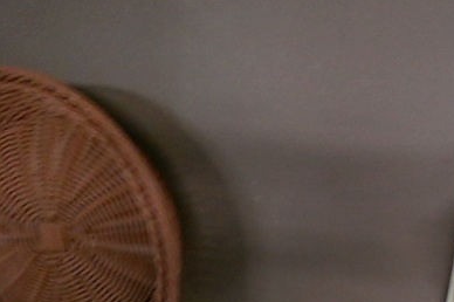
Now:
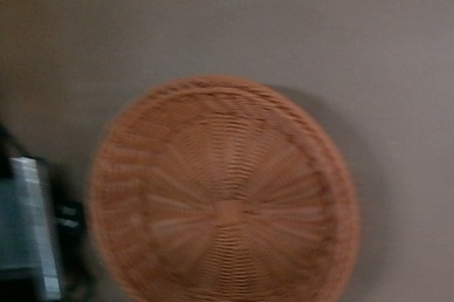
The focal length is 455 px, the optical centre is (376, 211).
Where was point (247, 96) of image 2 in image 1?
[50, 102]
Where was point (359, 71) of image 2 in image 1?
[218, 87]
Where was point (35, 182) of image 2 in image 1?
out of view
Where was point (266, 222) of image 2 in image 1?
[92, 257]
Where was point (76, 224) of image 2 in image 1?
out of view
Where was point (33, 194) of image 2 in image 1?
out of view
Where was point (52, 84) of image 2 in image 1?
out of view
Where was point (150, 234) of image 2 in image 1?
out of view
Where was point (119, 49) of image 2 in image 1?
out of view
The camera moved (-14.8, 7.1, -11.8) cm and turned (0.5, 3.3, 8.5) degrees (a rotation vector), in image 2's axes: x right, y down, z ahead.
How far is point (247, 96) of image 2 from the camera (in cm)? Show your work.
Same point in image 1: (50, 102)
Lens distortion: small
Corrected for the turn = (50, 102) rotated by (-0.5, -3.3, -8.5) degrees = (-4, 155)
Shift in x = -4 − 247 = -251 px
Pixels from centre = -4 − 376 = -380 px
Depth = (focal length × move right − pixels from centre × move ahead) ÷ shift = (455 × (-14.8) − (-380) × (-11.8)) ÷ (-251) = (-6734 − 4484) ÷ (-251) = -11218 ÷ (-251) = 44.7 cm
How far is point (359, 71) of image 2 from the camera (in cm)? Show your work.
Same point in image 1: (218, 87)
Lens distortion: small
Corrected for the turn = (218, 87) rotated by (-0.5, -3.3, -8.5) degrees = (172, 116)
Shift in x = 172 − 359 = -187 px
Pixels from centre = 172 − 376 = -204 px
Depth = (focal length × move right − pixels from centre × move ahead) ÷ shift = (455 × (-14.8) − (-204) × (-11.8)) ÷ (-187) = (-6734 − 2407.2) ÷ (-187) = -9141.2 ÷ (-187) = 48.9 cm
